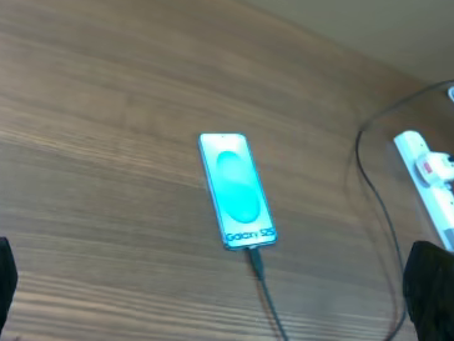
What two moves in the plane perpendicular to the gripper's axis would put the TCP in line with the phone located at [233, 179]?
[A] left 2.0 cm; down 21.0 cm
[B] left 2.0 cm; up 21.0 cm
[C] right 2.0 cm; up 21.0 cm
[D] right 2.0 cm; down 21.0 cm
D
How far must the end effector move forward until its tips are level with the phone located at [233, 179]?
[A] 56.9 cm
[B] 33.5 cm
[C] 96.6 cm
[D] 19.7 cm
B
